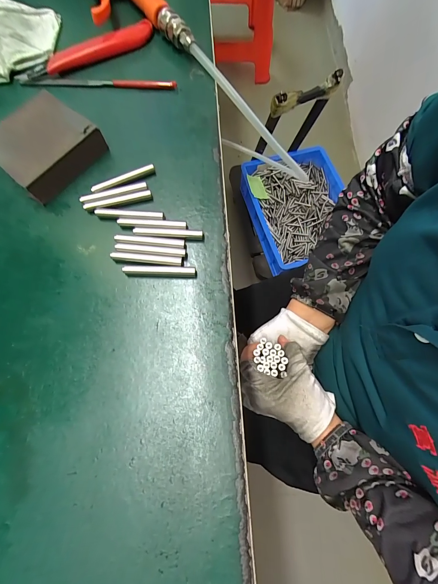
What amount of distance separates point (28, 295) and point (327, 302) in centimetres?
28.7

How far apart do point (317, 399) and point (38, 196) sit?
328 mm

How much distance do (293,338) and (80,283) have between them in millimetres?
242

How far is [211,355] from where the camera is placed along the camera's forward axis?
0.199 meters

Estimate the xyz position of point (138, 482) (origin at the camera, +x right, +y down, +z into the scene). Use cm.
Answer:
(-5.4, 12.7, 17.8)

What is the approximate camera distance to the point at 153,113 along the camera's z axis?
0.863ft

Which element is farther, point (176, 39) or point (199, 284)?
point (176, 39)

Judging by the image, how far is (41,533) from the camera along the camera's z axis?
17.0cm

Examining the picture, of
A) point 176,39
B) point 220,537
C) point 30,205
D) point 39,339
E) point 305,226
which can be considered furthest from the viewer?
point 305,226

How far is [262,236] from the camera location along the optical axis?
93.2 cm

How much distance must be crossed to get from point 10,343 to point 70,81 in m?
0.261

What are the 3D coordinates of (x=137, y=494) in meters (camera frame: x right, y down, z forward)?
(-0.054, 0.134, 0.176)

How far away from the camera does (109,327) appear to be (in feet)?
0.670

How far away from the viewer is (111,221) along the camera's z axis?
0.738ft

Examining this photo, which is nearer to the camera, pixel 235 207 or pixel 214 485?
pixel 214 485

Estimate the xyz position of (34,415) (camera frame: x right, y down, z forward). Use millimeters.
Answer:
(-130, 87, 187)

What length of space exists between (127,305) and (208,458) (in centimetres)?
12.5

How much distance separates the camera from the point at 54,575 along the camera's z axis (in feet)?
0.538

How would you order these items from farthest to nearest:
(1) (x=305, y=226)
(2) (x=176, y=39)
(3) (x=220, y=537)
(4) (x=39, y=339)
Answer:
1. (1) (x=305, y=226)
2. (2) (x=176, y=39)
3. (4) (x=39, y=339)
4. (3) (x=220, y=537)

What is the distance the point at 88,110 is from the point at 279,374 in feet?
1.118

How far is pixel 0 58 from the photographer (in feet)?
0.857

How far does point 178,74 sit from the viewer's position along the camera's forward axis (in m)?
0.280

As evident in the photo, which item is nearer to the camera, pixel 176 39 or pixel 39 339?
pixel 39 339
